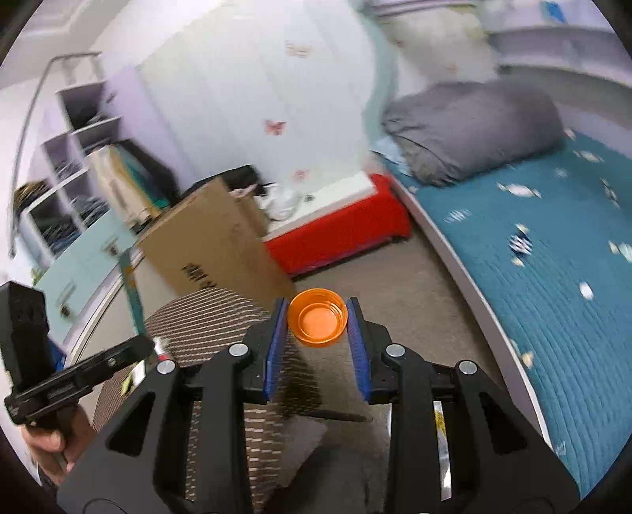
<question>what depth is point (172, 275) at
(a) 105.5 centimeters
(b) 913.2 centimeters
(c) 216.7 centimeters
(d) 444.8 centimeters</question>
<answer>a</answer>
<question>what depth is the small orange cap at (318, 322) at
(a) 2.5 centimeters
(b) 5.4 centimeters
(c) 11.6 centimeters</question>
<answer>c</answer>
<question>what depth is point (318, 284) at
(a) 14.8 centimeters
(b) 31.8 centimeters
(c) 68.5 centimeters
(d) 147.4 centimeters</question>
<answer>d</answer>
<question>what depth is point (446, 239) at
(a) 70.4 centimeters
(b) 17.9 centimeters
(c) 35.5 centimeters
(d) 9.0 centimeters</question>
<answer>a</answer>
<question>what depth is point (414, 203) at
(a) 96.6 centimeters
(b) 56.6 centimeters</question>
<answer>a</answer>
